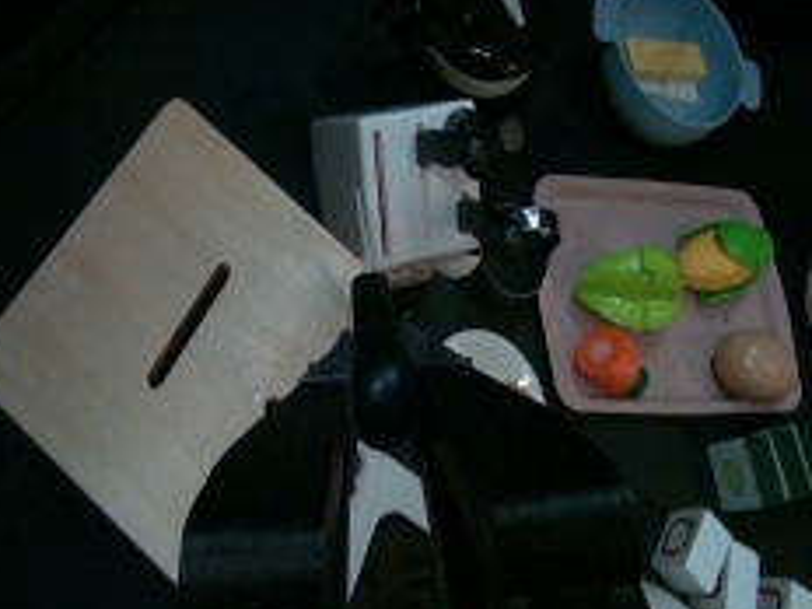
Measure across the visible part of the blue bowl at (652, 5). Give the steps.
True span ≈ 10.8 cm
Edges: (608, 90), (727, 23)
Apparent span = √((727 − 608)² + (90 − 23)²) = 137 px
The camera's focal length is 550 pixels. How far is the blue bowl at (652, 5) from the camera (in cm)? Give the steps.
Depth = focal length × true span / apparent span = 550 × 10.8 / 137 = 43.4 cm
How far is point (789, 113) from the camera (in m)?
0.500
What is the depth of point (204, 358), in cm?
26.4
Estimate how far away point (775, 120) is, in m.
0.496
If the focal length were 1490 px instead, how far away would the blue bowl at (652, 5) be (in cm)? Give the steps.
Depth = focal length × true span / apparent span = 1490 × 10.8 / 137 = 117.5 cm
